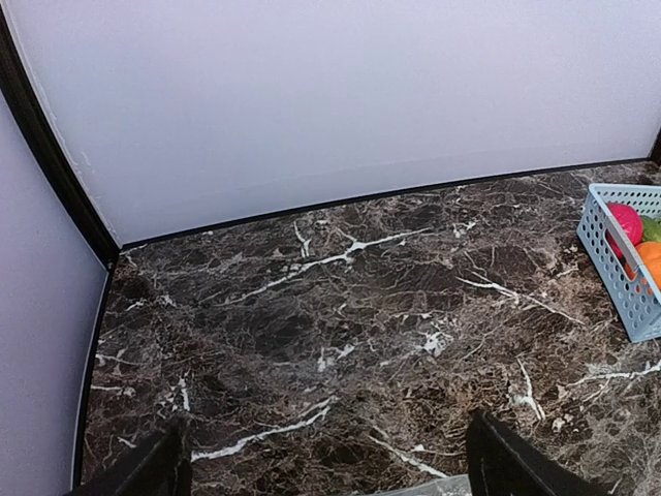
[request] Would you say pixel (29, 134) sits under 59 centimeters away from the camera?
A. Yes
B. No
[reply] A
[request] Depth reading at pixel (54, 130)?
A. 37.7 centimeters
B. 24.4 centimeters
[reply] A
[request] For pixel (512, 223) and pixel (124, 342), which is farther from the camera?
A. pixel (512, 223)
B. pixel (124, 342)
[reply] A
